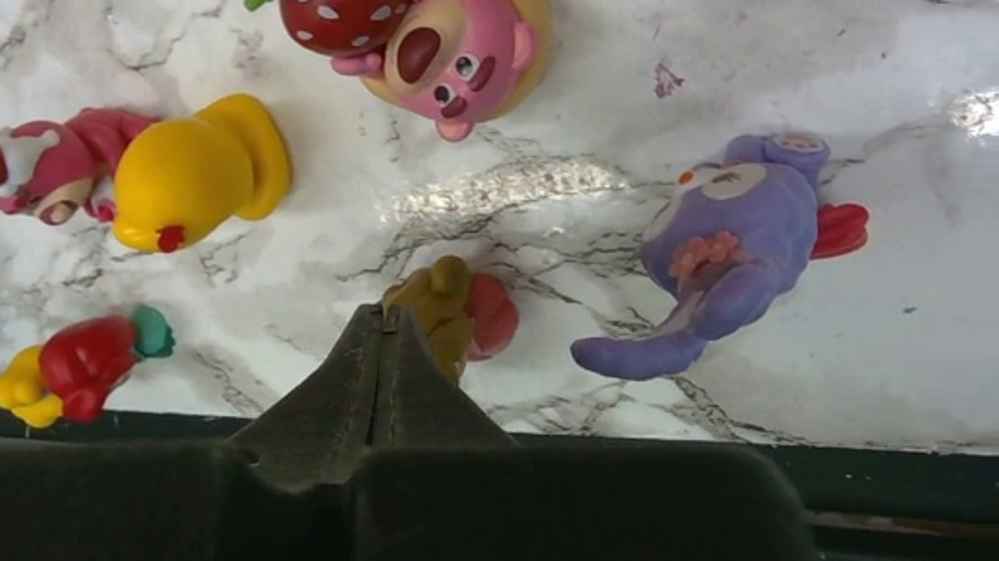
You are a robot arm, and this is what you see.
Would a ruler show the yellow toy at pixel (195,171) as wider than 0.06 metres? nope
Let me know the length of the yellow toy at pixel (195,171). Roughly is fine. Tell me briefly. It's about 0.05 metres long.
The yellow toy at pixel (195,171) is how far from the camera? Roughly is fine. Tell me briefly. Around 0.20 metres.
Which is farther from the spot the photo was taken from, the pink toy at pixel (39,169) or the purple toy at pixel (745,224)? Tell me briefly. I'd go with the pink toy.
